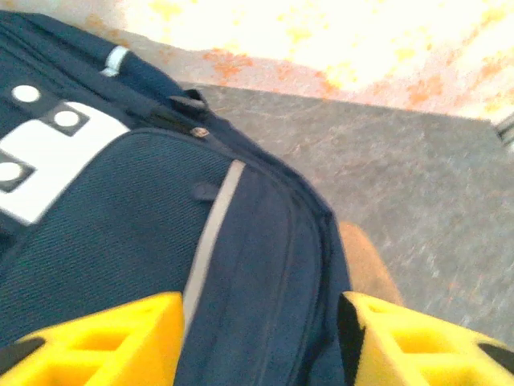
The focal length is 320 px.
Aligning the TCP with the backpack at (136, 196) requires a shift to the left.
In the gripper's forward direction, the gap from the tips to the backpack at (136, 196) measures 0.133 m.
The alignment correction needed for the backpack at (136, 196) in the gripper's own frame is 0.087 m left and 0.029 m down.
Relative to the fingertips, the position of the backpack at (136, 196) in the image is higher.
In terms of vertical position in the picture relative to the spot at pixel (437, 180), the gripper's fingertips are further down.
